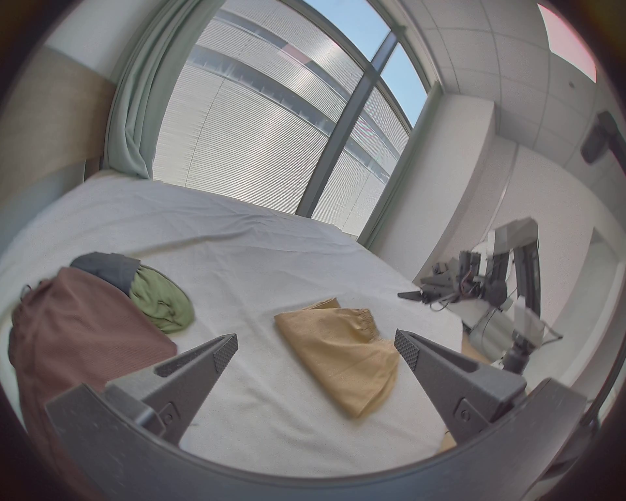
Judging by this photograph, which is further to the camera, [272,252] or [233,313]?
[272,252]

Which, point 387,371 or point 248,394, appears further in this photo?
point 387,371

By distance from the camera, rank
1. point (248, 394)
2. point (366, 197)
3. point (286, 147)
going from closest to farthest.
point (248, 394)
point (286, 147)
point (366, 197)

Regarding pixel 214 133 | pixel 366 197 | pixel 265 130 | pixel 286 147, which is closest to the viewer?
pixel 214 133

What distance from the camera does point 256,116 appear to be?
0.935 meters

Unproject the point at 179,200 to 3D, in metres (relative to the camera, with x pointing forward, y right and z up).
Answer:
(0.647, -0.625, 0.236)

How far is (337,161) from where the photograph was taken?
4.871ft

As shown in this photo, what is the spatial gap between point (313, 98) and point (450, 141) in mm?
1773

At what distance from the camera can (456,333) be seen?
0.661m

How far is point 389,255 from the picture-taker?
6.870 ft

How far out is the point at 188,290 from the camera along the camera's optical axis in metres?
0.302

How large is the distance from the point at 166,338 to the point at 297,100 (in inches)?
60.48

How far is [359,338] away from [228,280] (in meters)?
0.347

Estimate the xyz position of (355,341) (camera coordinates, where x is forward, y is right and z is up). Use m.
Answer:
(0.356, 0.099, -0.211)

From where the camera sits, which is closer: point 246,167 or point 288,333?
point 288,333

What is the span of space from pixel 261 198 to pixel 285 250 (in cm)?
81.7

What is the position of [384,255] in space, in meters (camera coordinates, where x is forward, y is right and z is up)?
(2.133, 0.943, -0.068)

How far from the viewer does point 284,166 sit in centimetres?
128.9

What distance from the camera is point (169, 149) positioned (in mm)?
721

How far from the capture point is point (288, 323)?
322 mm

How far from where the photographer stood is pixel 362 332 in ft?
1.246

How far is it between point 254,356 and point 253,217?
77.3 centimetres

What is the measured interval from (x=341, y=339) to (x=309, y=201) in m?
1.372
